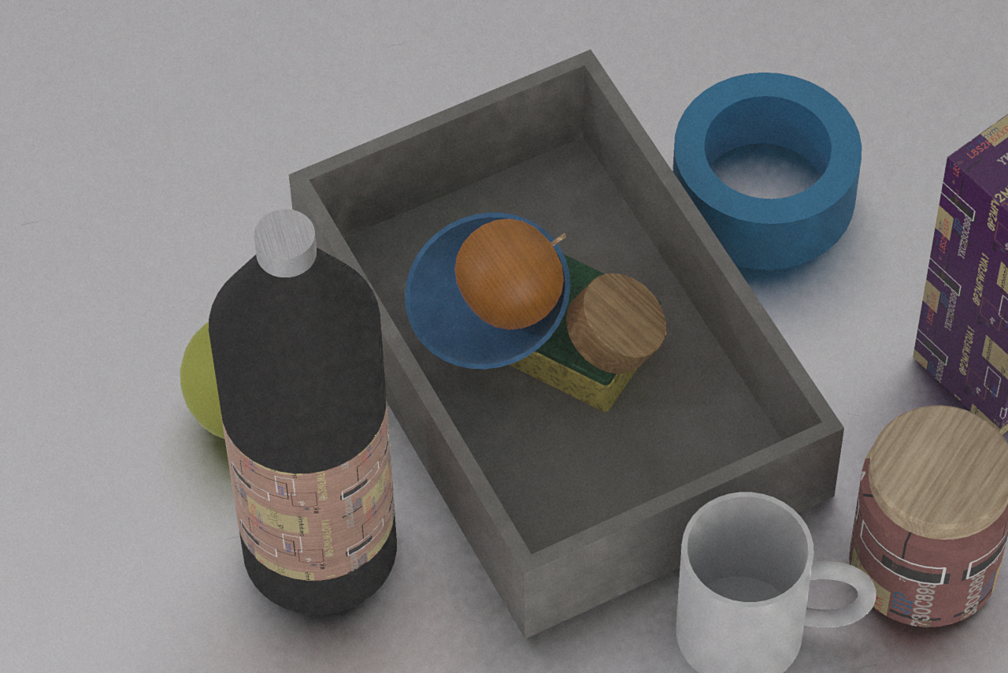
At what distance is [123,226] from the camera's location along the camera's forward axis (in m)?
2.02

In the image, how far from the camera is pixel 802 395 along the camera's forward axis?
73.42 inches

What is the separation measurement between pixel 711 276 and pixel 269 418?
33.9cm

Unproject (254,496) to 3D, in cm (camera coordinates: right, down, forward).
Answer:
(-13.3, 8.6, 178.2)

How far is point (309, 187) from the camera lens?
1.94m

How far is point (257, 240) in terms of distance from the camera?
1635mm

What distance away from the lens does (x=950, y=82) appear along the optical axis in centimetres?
207.4

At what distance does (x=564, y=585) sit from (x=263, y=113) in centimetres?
40.3

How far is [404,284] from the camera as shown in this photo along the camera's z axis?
78.39 inches

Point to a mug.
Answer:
(754, 568)

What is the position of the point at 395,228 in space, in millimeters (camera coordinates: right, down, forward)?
(-65, -65, 2014)

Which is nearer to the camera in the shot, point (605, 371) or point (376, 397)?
point (376, 397)

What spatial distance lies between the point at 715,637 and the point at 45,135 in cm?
55.2

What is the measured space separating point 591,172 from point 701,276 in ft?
0.42

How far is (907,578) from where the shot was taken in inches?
71.60

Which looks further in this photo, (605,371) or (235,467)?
(605,371)

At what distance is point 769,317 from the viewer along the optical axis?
189.0 centimetres

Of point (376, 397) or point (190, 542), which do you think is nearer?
point (376, 397)
